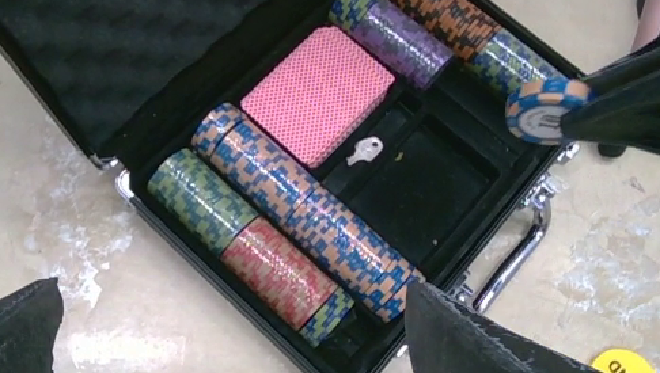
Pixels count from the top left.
**Is pixel x=3, y=274 further back in the scene than pixel x=579, y=92? Write 1 for yes and 0 for no.**
1

**the camera and pixel x=371, y=238 more than 90 cm apart? Write 1 for yes and 0 for no.**
0

**in the picture how much farther away pixel x=533, y=334 is than pixel x=145, y=214
(Unit: centimetres)**
5.6 cm

